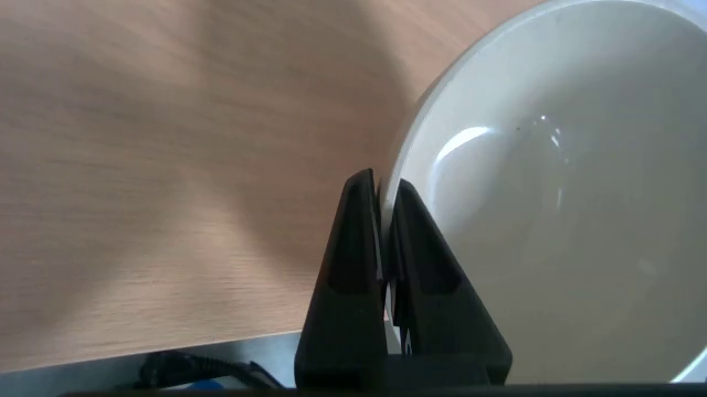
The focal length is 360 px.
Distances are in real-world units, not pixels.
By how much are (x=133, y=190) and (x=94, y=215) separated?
0.041ft

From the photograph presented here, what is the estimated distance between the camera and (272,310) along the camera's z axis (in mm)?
135

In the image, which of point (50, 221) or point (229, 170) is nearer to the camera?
point (50, 221)

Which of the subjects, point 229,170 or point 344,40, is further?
point 344,40

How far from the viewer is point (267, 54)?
152 millimetres

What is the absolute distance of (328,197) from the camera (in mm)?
161

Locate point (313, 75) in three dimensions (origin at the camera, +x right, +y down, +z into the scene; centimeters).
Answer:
(-1.8, -5.9, 16.6)

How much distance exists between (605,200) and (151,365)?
2.315 ft

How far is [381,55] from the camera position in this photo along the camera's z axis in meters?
0.20

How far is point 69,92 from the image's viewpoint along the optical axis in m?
0.10

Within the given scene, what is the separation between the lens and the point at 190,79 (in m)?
0.13

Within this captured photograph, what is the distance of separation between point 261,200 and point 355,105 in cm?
7.4

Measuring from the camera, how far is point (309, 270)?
0.15 metres

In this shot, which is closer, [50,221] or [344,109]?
[50,221]

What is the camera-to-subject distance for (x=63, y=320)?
0.09 meters

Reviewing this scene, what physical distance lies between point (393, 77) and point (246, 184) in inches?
4.54

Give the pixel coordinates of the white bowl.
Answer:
[552,199]

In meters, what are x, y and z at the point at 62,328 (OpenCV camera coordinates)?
(-0.076, 0.033, 0.094)
